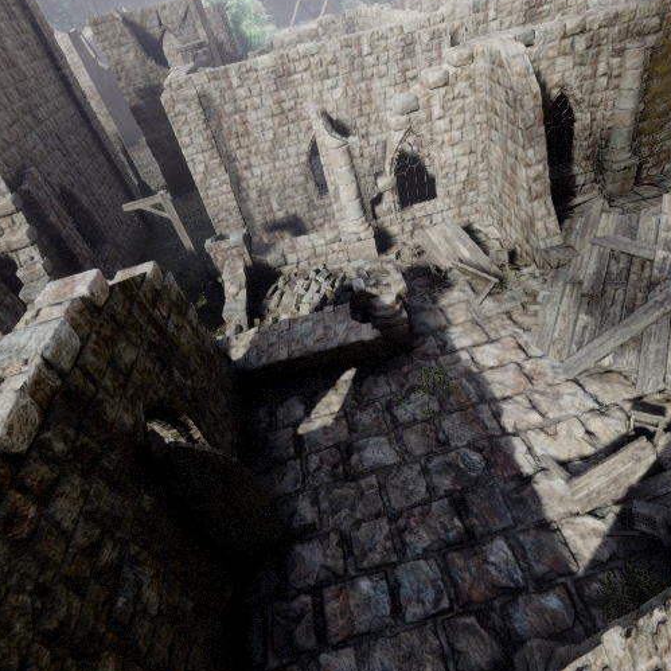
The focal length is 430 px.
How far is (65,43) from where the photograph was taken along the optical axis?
131ft

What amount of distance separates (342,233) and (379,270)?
157 inches

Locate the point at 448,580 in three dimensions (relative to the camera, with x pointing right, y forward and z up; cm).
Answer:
(199, 772, -421)

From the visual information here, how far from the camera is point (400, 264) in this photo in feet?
50.2

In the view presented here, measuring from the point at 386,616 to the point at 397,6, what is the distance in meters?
27.4

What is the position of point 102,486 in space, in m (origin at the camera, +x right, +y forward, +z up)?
(-2.74, 5.45, -1.76)

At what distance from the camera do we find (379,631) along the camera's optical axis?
7.47m

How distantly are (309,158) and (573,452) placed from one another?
14412mm

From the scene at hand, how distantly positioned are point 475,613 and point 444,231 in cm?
1108

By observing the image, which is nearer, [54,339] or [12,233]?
[54,339]

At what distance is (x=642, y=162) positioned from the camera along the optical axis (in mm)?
15373

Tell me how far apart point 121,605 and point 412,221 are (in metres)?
13.9

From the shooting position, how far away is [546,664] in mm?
5982

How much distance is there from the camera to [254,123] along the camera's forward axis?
643 inches

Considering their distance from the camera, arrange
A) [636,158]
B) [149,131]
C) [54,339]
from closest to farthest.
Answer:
[54,339] < [636,158] < [149,131]

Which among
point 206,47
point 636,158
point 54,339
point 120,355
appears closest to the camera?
point 54,339

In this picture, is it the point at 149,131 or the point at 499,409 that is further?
the point at 149,131

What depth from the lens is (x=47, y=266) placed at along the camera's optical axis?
46.3 feet

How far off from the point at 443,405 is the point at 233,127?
43.2ft

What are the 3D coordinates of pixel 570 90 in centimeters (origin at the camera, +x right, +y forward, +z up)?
(798, 1350, 830)

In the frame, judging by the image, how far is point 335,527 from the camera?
896cm

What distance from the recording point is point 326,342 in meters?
11.2
